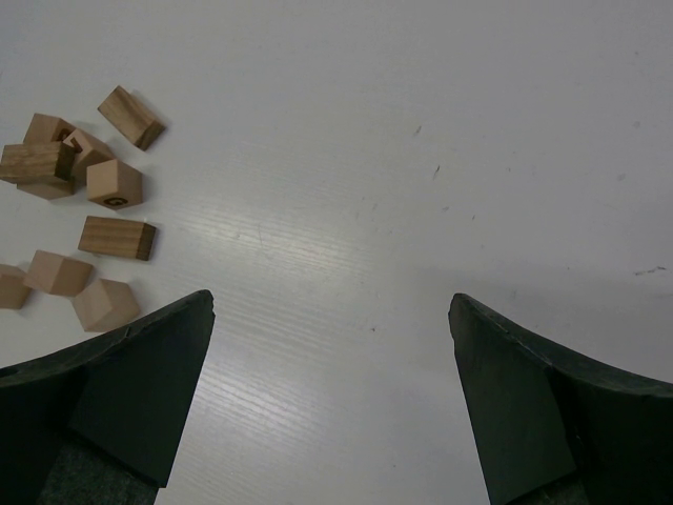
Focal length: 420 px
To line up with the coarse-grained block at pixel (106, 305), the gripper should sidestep left.
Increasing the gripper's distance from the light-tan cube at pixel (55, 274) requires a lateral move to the right.
